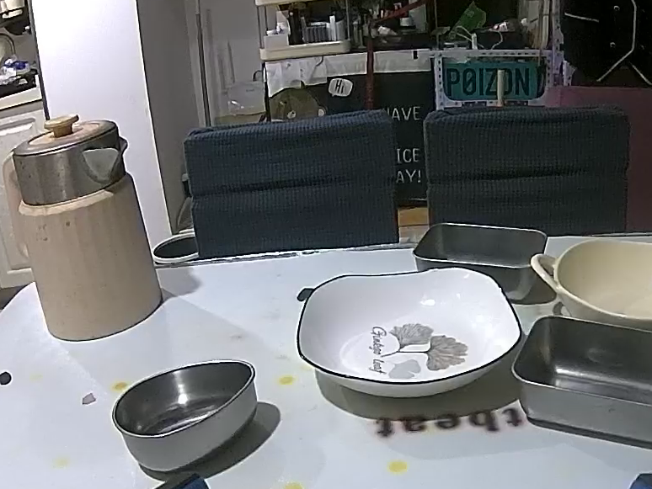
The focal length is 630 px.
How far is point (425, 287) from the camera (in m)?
0.632
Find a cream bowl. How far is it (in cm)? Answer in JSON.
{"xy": [647, 285], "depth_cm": 64.1}
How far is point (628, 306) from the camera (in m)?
0.640
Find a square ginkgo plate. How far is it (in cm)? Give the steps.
Location: (394, 335)
Opposite edges: (297, 341), (520, 326)
Apparent size = √((520 - 297)² + (341 - 326)²) = 224 px
Actual size ≈ 19.6 cm
Depth = focal length × actual size / apparent size = 630 × 19.6 / 224 = 55.1 cm
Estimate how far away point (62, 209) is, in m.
0.558
